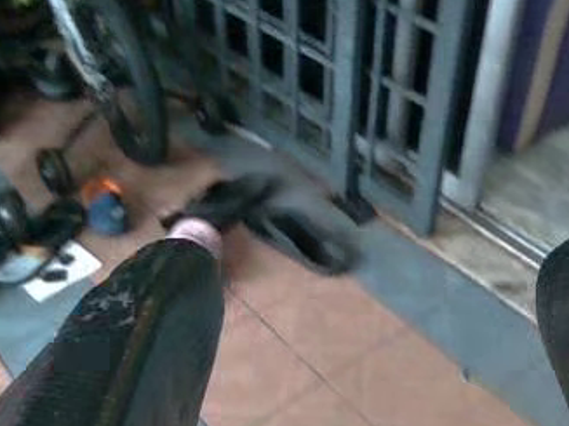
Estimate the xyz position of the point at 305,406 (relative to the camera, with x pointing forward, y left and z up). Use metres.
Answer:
(1.005, -0.032, -0.281)

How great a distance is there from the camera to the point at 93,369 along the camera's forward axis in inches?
2.63

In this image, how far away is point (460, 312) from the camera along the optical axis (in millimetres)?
1121

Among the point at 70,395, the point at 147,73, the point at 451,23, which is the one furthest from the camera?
the point at 147,73

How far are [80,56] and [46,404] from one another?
1413 millimetres

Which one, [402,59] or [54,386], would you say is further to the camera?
[402,59]

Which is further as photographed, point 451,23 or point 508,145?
point 508,145

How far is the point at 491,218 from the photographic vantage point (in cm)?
125.0

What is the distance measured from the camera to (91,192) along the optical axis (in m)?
1.338

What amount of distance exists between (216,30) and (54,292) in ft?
2.120

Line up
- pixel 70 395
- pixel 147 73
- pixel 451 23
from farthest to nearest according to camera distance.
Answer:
pixel 147 73 > pixel 451 23 > pixel 70 395

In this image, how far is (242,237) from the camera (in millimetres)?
1275

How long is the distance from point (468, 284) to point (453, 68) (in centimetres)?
36.4

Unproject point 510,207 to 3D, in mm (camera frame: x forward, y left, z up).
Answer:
(1269, -421, 9)

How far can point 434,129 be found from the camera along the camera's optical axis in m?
1.120

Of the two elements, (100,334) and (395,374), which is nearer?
(100,334)

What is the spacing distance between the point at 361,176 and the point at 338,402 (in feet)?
1.569

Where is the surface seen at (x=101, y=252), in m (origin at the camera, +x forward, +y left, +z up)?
(1.258, 0.319, -0.072)

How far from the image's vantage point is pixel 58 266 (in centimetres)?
123.1

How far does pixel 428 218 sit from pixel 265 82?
453 millimetres

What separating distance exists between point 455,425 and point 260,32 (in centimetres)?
82.8

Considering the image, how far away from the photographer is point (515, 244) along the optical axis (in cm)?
120.2

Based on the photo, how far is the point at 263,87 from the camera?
4.706 feet
